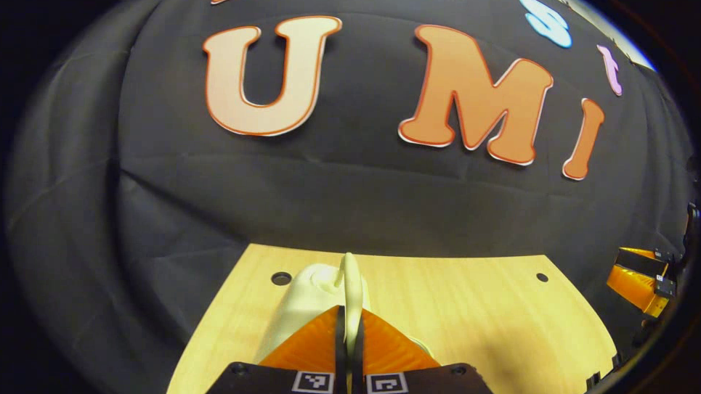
Please give distance of the wooden tabletop at pixel [481, 313] from the surface at [297, 212]. Give it in millimeters. Roughly is fine. Number only.
603
How far off is the surface at [297, 212] from whoever took this picture? Give it in millimeters. Roughly is fine. Number only.
621
distance from the surface at [396, 187] to the surface at [306, 329]? Give it in millimeters. Roughly is fine. Number only.
500
which one closer to camera, the surface at [306, 329] or the wooden tabletop at pixel [481, 313]?
surface at [306, 329]
